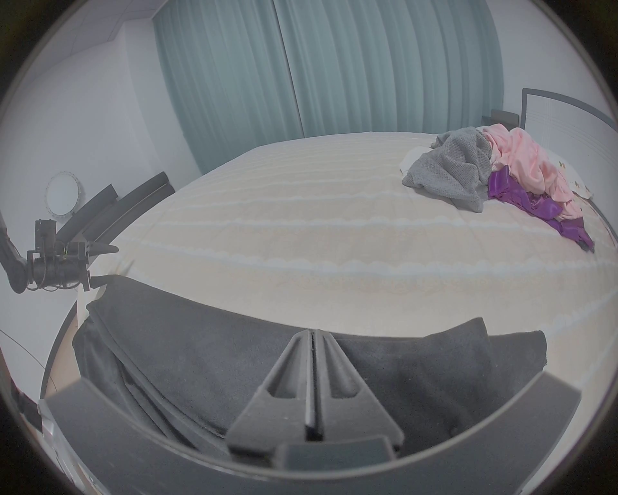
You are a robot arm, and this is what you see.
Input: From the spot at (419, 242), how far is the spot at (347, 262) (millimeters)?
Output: 85 mm
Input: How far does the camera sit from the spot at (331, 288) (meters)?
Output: 0.145 m
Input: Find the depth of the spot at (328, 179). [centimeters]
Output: 33.6 cm
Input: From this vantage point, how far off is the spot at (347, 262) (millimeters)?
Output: 163 mm
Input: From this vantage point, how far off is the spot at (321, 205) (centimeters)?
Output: 25.8 cm
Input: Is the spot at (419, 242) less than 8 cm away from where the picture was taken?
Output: No
